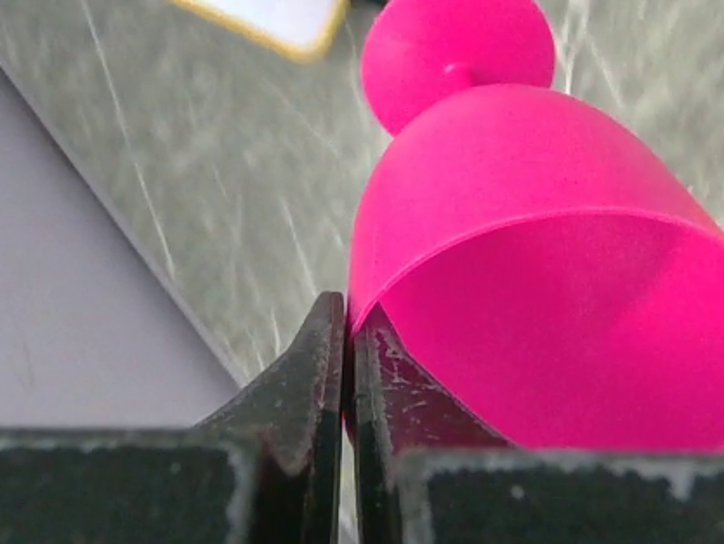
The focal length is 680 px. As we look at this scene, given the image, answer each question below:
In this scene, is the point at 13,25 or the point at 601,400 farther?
the point at 13,25

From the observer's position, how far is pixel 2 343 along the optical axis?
48.0 centimetres

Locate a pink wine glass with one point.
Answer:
(549, 254)

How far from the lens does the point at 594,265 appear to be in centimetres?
17.7

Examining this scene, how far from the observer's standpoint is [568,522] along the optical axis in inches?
1.26

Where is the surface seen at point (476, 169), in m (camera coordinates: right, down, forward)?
(0.021, -0.019, 0.124)

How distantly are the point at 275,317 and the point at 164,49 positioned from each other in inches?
9.68

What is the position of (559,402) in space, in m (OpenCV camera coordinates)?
(0.049, 0.032, 0.169)

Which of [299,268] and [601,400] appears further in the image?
[299,268]

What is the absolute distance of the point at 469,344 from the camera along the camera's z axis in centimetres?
18.2

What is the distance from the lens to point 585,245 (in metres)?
0.179

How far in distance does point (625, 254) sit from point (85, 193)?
0.590 metres

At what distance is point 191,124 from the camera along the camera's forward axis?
1.855ft

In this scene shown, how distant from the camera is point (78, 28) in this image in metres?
0.597

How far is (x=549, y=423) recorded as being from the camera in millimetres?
167

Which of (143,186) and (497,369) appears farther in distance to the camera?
(143,186)

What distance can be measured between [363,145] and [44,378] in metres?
0.285

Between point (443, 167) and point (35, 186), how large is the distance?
1.891 ft
